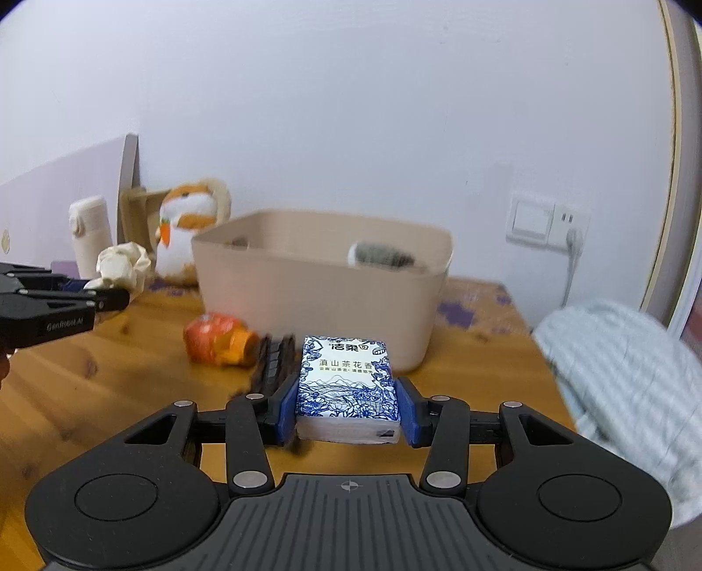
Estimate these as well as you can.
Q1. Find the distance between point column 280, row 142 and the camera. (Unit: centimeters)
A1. about 54.5 centimeters

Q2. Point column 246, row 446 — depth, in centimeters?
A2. about 7.0 centimeters

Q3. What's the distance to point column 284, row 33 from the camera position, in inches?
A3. about 17.3 inches

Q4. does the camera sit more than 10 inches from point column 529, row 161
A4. yep

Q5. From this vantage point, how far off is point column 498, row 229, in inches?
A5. about 21.6 inches

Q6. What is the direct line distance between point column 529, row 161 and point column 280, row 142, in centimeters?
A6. about 45.8 centimeters

